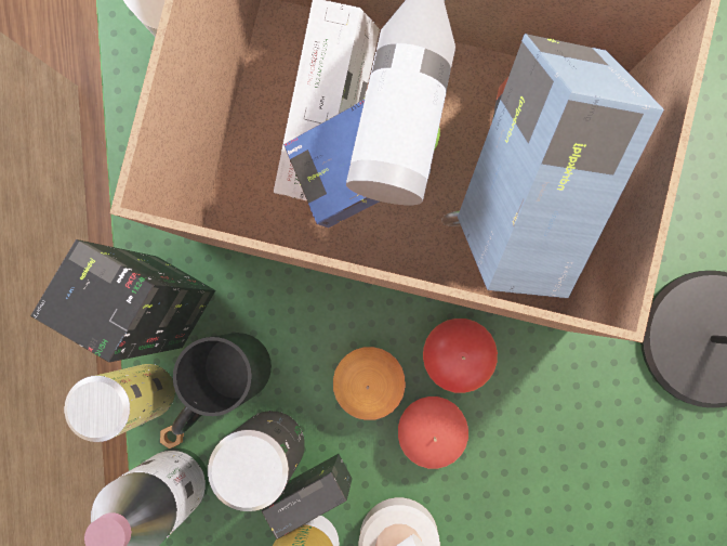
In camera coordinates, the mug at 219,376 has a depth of 73.4 cm.
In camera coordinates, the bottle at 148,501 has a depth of 59.7 cm.
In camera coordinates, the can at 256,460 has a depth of 61.1 cm.
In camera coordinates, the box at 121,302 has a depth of 55.2 cm.
